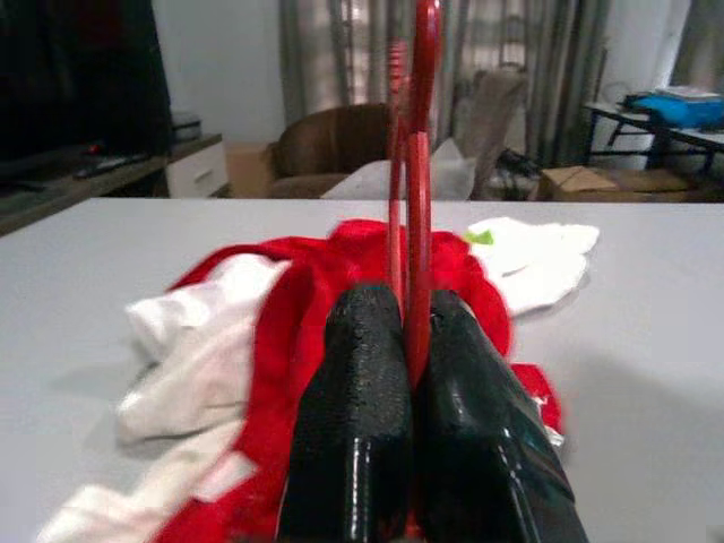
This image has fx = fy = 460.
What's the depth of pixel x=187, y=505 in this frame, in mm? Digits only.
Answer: 231
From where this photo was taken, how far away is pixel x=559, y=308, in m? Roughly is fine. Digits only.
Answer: 0.42
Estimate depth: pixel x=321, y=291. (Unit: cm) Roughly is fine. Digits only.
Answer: 29
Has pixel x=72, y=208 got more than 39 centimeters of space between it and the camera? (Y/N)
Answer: Y
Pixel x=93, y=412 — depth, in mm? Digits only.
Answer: 329
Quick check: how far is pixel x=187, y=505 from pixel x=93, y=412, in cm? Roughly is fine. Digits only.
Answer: 14
